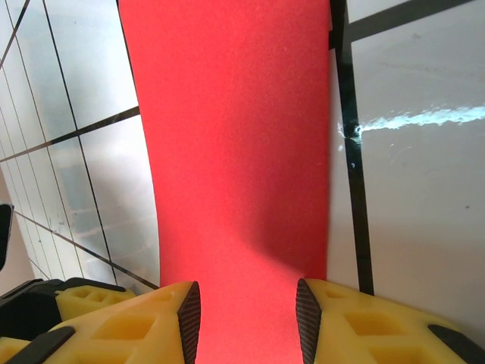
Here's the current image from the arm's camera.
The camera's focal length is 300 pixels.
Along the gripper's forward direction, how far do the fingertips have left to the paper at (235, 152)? 2.6 centimeters.
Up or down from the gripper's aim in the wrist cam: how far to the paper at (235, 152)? 3.8 centimeters up.
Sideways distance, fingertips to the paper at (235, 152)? 0.4 centimeters left.
